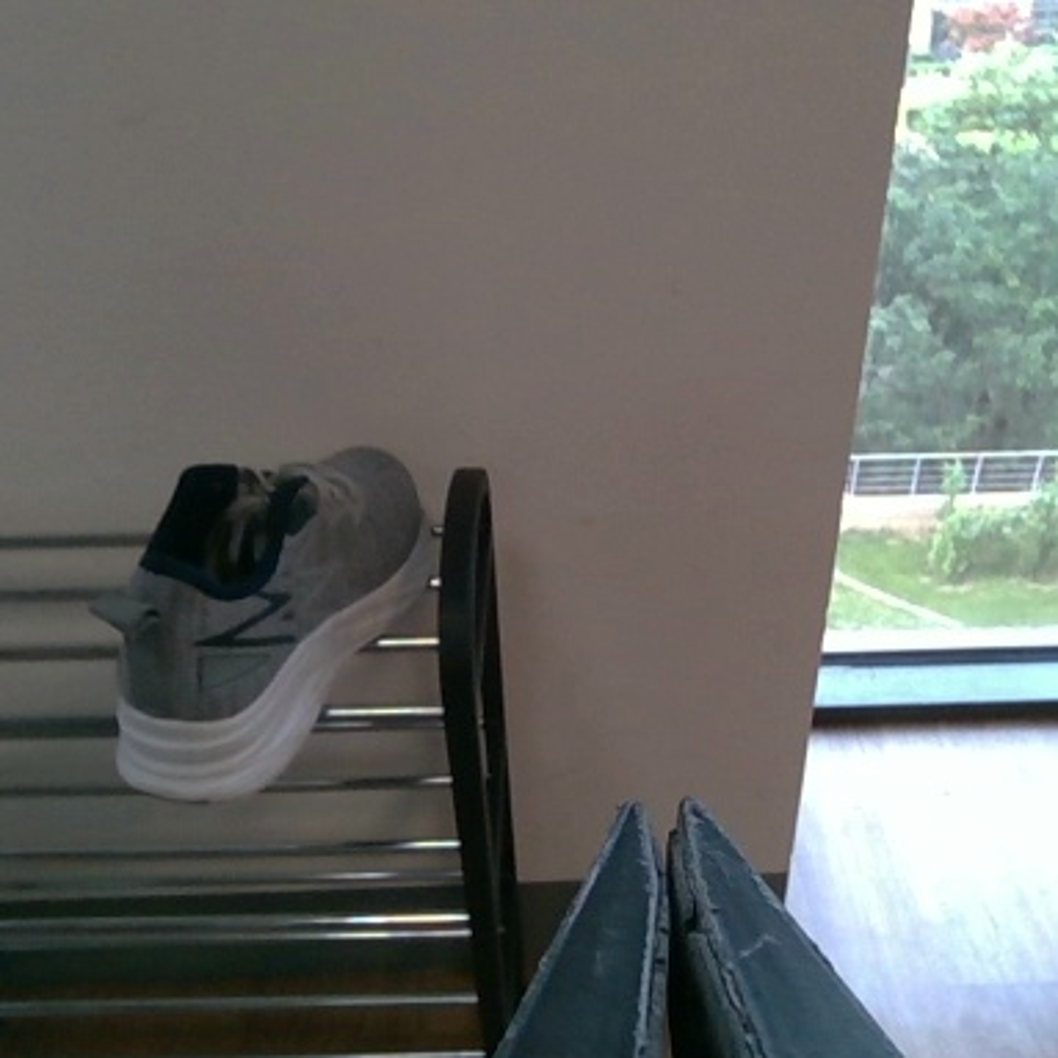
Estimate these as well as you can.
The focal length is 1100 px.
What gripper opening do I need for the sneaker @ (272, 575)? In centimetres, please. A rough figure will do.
Looks like 11 cm.
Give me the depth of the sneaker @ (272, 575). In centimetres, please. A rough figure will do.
About 48 cm.
